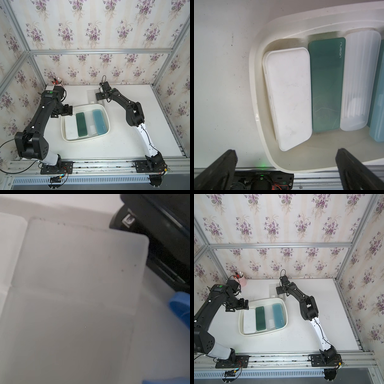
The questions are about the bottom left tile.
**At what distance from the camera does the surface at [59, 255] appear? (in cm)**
12.8 centimetres

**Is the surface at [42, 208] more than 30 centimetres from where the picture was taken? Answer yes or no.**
no

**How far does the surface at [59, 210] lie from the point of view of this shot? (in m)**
0.155 metres

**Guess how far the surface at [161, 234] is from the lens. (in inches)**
4.4 inches

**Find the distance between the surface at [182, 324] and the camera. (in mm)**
125 millimetres

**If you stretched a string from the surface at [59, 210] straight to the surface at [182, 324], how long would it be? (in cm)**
11.2 centimetres

